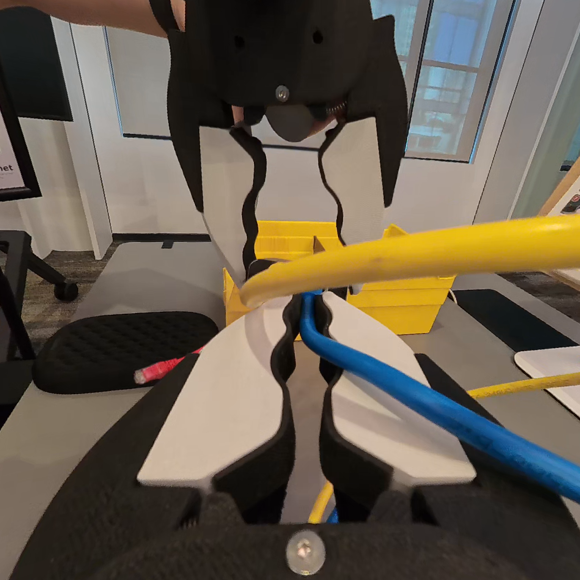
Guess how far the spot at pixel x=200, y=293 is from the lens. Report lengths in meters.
0.55 m
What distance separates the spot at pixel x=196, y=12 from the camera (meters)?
0.14 m
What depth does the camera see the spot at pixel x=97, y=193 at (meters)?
2.56 m
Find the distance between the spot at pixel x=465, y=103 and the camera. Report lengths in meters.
3.03 m
